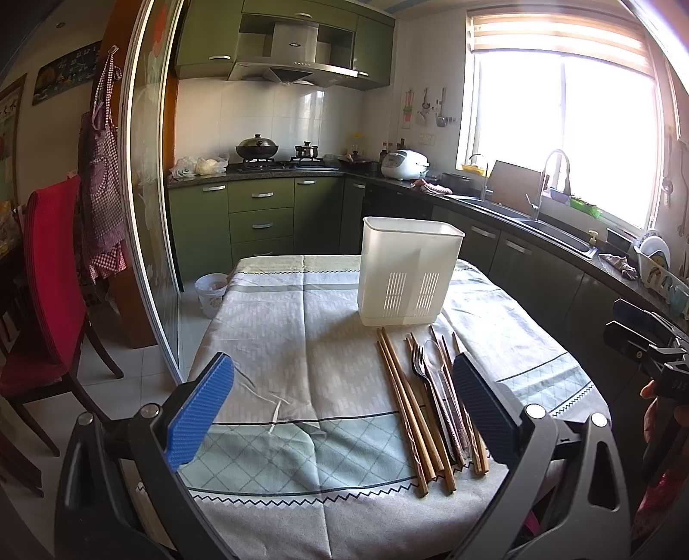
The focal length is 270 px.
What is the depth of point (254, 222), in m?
1.731
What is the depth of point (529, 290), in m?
0.865
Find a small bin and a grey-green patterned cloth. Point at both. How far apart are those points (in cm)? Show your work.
Small bin: at (408, 257), depth ≈ 35.3 cm
Grey-green patterned cloth: at (302, 469), depth ≈ 20.1 cm
Gap across the image ≈ 24.4 cm
Depth gap = 35.3 − 20.1 = 15.2 cm
Distance = √(gap across the image² + depth gap²) = √(24.4² + 15.2²) = 28.7 cm
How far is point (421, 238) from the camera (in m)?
0.340
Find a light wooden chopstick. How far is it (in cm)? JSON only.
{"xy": [426, 436], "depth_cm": 23.6}
